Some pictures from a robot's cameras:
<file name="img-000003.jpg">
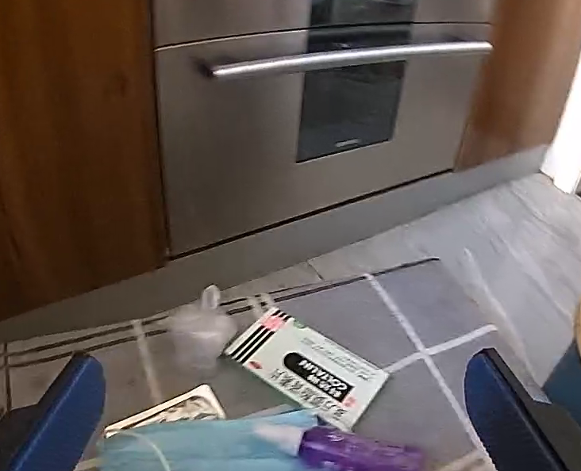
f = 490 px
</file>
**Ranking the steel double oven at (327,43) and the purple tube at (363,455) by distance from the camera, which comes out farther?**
The steel double oven is deeper.

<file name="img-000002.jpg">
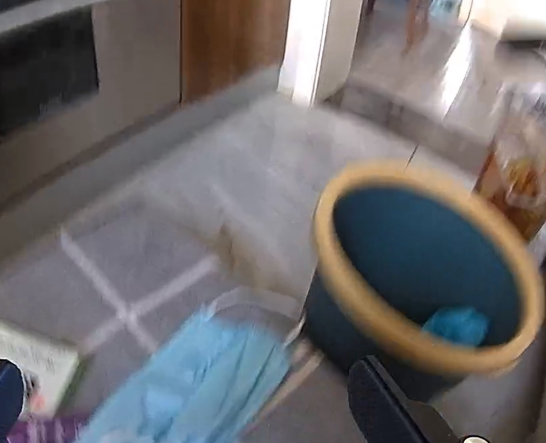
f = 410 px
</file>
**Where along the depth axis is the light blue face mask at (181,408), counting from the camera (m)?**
I'd say 0.250 m.

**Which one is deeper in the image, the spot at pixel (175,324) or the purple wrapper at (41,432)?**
It would be the spot at pixel (175,324).

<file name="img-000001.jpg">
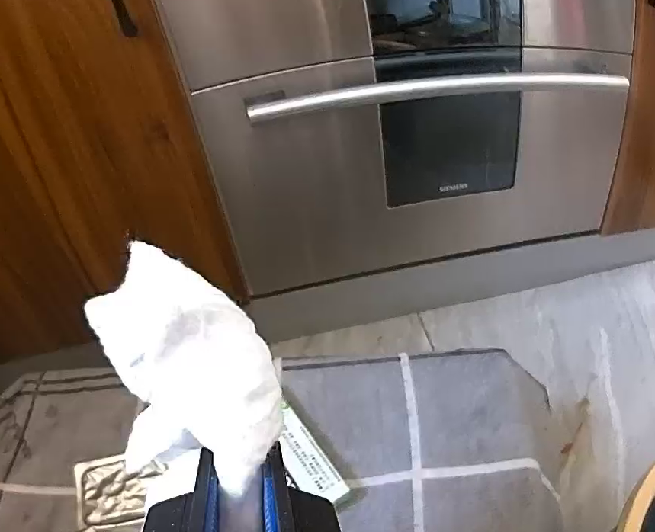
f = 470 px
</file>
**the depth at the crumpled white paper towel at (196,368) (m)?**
I'd estimate 0.095 m.

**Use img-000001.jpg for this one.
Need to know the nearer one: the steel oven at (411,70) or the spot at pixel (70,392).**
The nearer one is the spot at pixel (70,392).

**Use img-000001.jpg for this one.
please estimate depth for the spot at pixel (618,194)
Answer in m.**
Maybe 0.657 m.

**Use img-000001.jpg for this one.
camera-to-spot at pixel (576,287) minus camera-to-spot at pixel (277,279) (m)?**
The spot at pixel (576,287) is farther by 0.116 m.

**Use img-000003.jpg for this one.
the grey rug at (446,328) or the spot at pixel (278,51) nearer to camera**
The grey rug at (446,328) is nearer.

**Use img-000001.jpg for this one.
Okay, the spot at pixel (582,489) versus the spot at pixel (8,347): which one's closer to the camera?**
The spot at pixel (582,489) is in front.

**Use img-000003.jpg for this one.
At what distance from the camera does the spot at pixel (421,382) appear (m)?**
It's 0.416 m away.

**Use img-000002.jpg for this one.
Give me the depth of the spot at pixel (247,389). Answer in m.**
Roughly 0.277 m.

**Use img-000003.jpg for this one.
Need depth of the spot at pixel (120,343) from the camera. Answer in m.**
Roughly 0.423 m.

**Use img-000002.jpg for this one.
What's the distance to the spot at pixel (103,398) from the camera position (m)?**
0.251 m, roughly.

